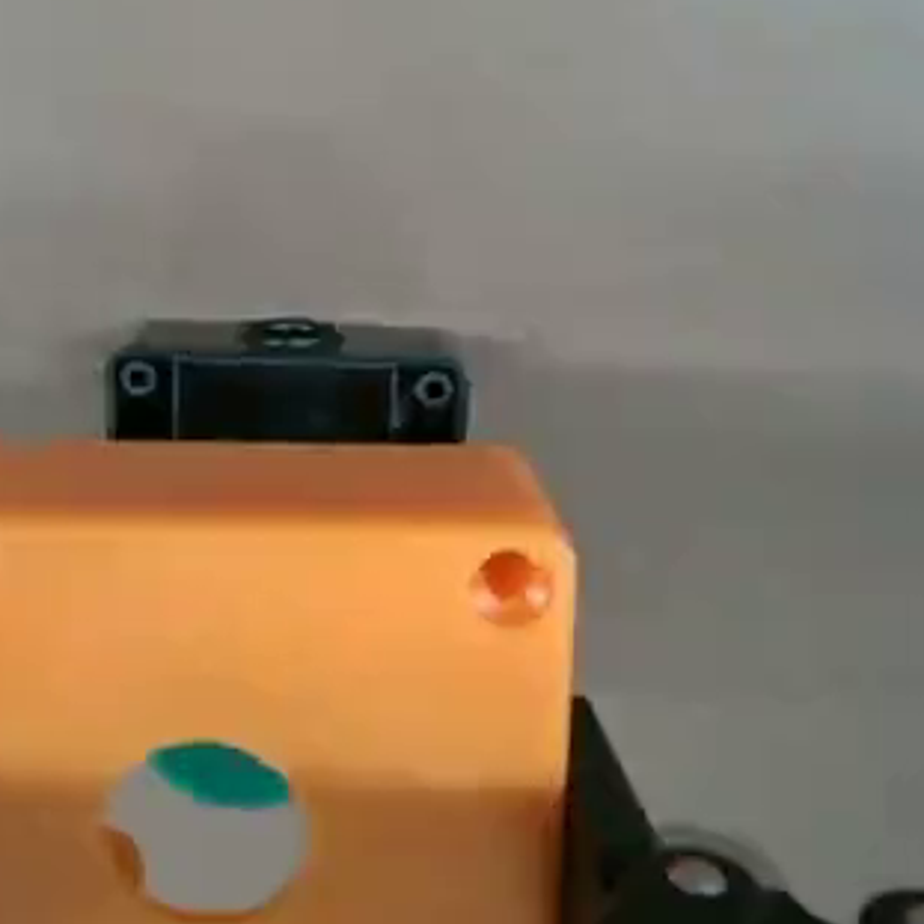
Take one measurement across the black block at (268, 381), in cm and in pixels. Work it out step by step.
True span: about 7.0 cm
Edges: (105, 381), (467, 381)
Span in the image = 467 - 105 = 362 px
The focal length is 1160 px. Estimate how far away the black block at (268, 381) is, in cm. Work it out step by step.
Distance from the camera = focal length * true span / span in the image = 1160 * 7.0 / 362 = 22.4 cm
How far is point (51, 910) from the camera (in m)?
0.123
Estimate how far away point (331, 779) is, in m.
0.120
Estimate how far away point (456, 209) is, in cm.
24.3
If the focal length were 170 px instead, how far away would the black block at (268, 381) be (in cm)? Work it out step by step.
Distance from the camera = focal length * true span / span in the image = 170 * 7.0 / 362 = 3.3 cm
